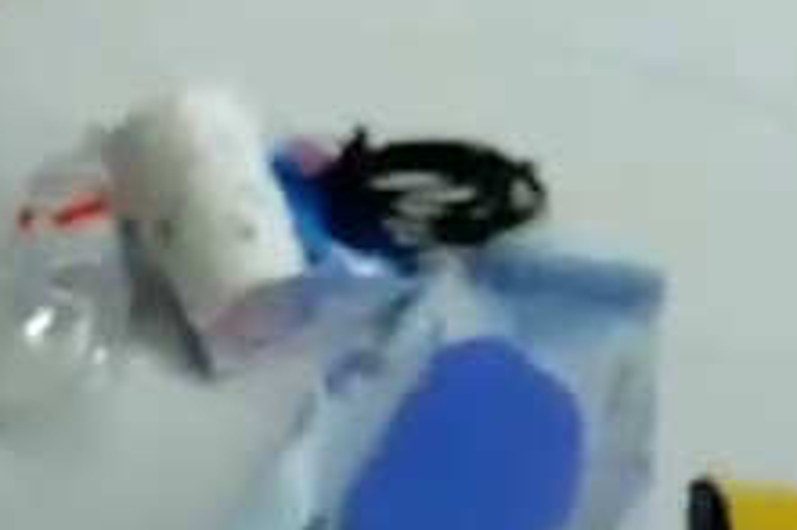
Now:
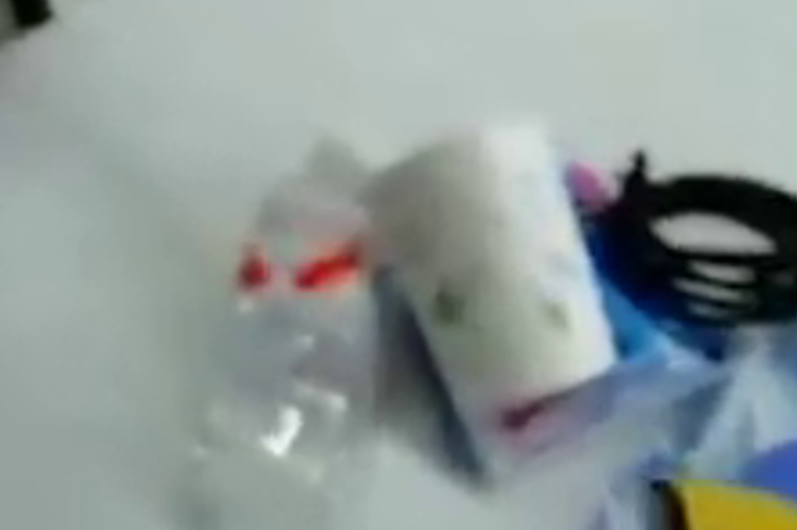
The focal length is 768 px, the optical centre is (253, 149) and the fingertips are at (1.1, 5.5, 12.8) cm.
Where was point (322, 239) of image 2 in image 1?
[78, 191]
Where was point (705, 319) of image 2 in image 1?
[405, 246]
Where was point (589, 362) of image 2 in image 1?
[276, 267]
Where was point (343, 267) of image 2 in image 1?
[92, 210]
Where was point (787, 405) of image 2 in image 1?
[478, 309]
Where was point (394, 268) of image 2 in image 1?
[128, 207]
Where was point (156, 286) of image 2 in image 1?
out of view
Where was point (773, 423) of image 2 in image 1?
[462, 322]
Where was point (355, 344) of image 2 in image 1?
[103, 268]
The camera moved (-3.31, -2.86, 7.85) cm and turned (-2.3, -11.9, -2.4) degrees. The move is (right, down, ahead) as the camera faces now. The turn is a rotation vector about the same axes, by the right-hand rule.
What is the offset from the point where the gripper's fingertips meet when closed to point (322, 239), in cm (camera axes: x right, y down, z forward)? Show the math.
Match in image 1: (78, 191)
Lens distortion: too large to triangulate
Depth ≈ 26.3 cm
Right of the camera = (x − centre x) × depth ÷ focal length = (322 − 253) × 26.3 ÷ 768 = 2.4 cm
Down from the camera = (y − centre y) × depth ÷ focal length = (239 − 149) × 26.3 ÷ 768 = 3.1 cm
From the fingertips = (right, down, depth) − fingertips = (2.4, 3.1, 26.3) − (1.1, 5.5, 12.8) = (1.3, -2.4, 13.5) cm
Between the fingers? no
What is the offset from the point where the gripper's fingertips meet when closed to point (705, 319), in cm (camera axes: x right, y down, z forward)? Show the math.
Match in image 1: (405, 246)
Lens distortion: too large to triangulate
Depth ≈ 24.7 cm
Right of the camera ≈ 16.9 cm
Down from the camera ≈ 6.4 cm
From the fingertips = (right, down, depth) − fingertips = (16.9, 6.4, 24.7) − (1.1, 5.5, 12.8) = (15.8, 0.9, 11.9) cm
Between the fingers? no
